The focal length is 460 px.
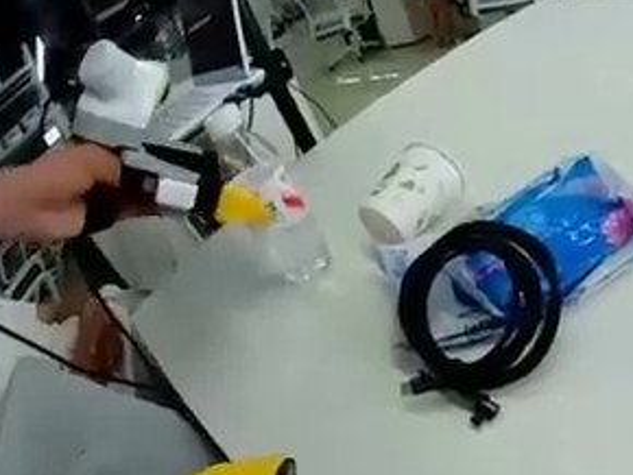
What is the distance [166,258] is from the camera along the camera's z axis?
1801mm

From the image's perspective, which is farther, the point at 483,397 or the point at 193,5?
the point at 193,5

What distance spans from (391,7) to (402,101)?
393.0 centimetres

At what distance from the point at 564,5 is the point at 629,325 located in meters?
0.971

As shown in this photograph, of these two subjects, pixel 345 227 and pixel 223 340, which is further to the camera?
pixel 345 227

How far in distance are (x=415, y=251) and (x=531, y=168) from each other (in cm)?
15.6

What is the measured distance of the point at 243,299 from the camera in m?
0.478

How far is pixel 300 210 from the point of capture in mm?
407

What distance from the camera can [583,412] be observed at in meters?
0.210

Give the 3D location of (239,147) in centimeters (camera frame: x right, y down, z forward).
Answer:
(-6.8, -7.5, 38.4)

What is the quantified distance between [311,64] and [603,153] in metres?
4.922

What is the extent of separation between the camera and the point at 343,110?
344.0 cm

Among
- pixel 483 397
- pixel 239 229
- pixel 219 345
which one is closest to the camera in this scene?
pixel 483 397

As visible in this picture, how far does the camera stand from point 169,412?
1.197ft

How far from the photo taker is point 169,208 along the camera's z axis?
0.356 meters

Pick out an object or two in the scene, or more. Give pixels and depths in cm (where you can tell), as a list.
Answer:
- blue packet [581,216]: 28.9 cm
- white paper cup [411,195]: 38.3 cm
- jar [289,245]: 41.2 cm
- coiled black cable [479,301]

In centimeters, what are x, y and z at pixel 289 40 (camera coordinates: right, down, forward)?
(-43.0, -226.4, 505.3)

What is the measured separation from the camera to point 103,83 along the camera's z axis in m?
0.314
